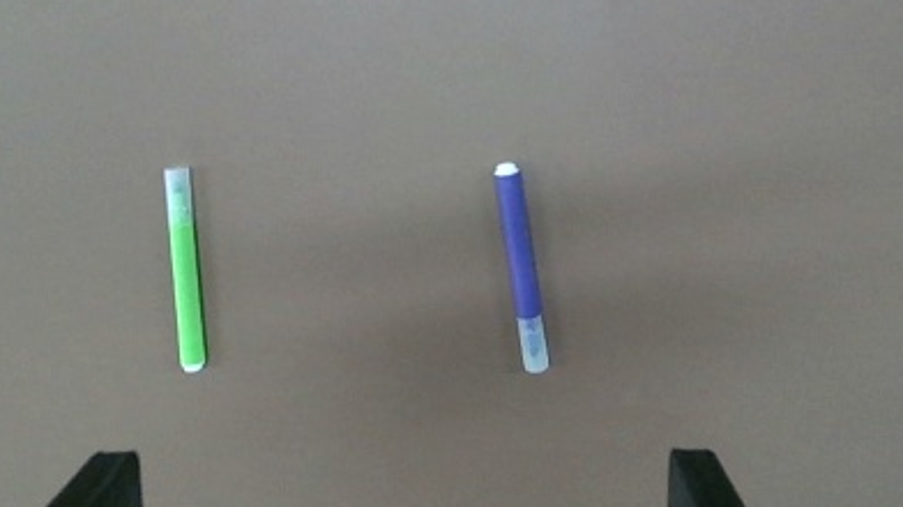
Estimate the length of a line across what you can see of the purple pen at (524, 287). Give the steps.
Physical span ≈ 13.6 cm
Edges: (505, 162), (538, 371)
Span in the image = √((538 - 505)² + (371 - 162)²) = 212 px
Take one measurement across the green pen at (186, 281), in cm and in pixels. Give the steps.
Physical span ≈ 13.2 cm
Edges: (176, 169), (194, 371)
Span in the image = √((194 - 176)² + (371 - 169)²) = 203 px
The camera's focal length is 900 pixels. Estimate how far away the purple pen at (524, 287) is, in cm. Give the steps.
Depth = focal length × physical span / span in the image = 900 × 13.6 / 212 = 57.7 cm
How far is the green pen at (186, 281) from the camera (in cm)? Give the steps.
Depth = focal length × physical span / span in the image = 900 × 13.2 / 203 = 58.5 cm
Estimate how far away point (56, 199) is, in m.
0.57
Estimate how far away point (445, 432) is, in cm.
57.7
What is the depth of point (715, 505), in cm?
12.8
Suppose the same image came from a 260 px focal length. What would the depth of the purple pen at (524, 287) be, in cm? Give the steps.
Depth = focal length × physical span / span in the image = 260 × 13.6 / 212 = 16.7 cm
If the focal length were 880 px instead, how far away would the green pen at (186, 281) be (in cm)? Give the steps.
Depth = focal length × physical span / span in the image = 880 × 13.2 / 203 = 57.2 cm
